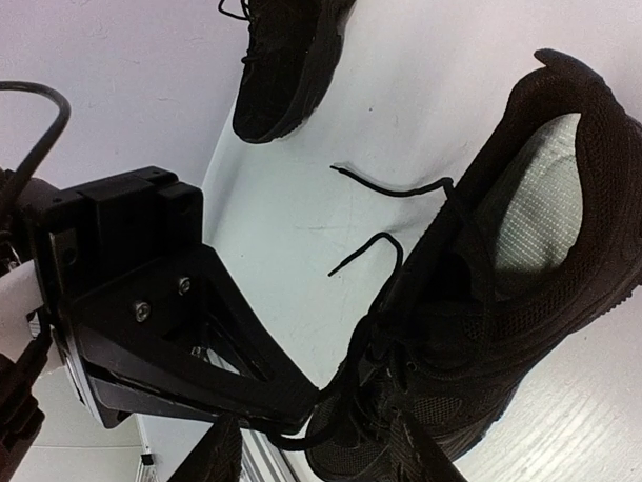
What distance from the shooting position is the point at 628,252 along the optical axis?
0.097m

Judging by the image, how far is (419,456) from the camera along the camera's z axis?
68mm

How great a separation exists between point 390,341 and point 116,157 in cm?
58.9

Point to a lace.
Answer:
[350, 386]

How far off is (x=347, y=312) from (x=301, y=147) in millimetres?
190

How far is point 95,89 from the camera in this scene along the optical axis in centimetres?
46.9

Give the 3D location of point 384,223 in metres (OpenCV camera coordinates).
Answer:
(0.050, -0.014, 0.281)

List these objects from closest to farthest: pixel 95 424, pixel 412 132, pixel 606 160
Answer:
pixel 606 160, pixel 412 132, pixel 95 424

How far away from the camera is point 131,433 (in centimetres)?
143.4

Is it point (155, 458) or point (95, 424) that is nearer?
point (155, 458)

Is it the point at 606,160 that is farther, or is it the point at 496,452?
the point at 496,452

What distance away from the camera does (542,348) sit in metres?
0.112

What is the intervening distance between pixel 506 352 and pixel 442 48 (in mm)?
244

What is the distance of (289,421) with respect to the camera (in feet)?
0.333

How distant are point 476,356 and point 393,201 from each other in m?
0.178

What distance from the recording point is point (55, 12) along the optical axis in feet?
1.206

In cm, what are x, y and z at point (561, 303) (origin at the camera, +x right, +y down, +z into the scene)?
(7.9, 2.0, 10.0)

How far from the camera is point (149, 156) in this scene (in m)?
0.575
